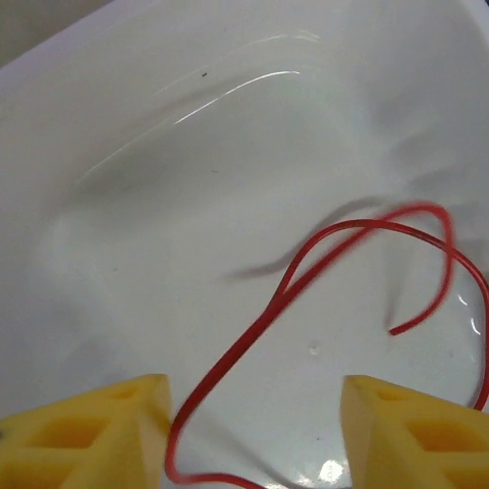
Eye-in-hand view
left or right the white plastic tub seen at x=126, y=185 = Left.
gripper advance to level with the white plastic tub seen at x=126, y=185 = 7 centimetres.
